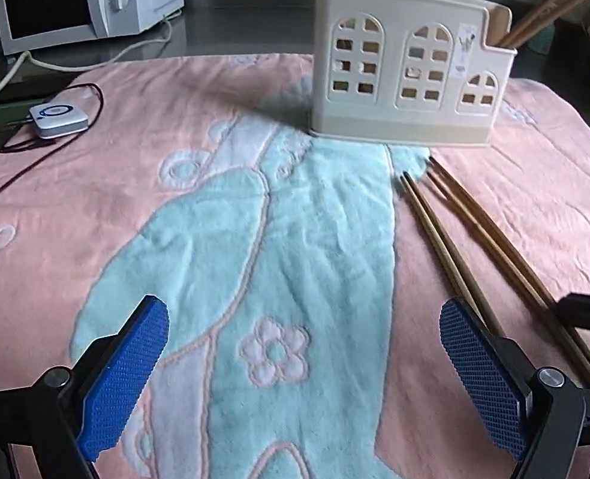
(1) Quick check: how far is the point at (24, 336) from the point at (111, 174) in centimeters?
Solution: A string stretched from the point at (24, 336) to the point at (111, 174) would measure 16.3 cm.
(2) Compute the depth of the point at (196, 42) in camera coordinates. Measure in centimeters.
Solution: Relative to the camera, the point at (196, 42) sits at a depth of 60.7 cm.
(3) How much farther from the viewer is the point at (111, 174) than the point at (198, 345) in centimeters?
Solution: The additional distance from the camera to the point at (111, 174), beyond the point at (198, 345), is 9.9 cm.
(4) How far from the camera would you say the point at (68, 379) is in centimeters?
Solution: In this image, the depth of the point at (68, 379) is roughly 7.2 cm.
(5) Report the point-to-point distance between the point at (196, 42) and the point at (212, 422). Measure in centimeters.
Solution: The 3D distance between the point at (196, 42) and the point at (212, 422) comes to 65.3 cm.
(6) Is the point at (24, 336) less than 8 cm from the camera?
Solution: no
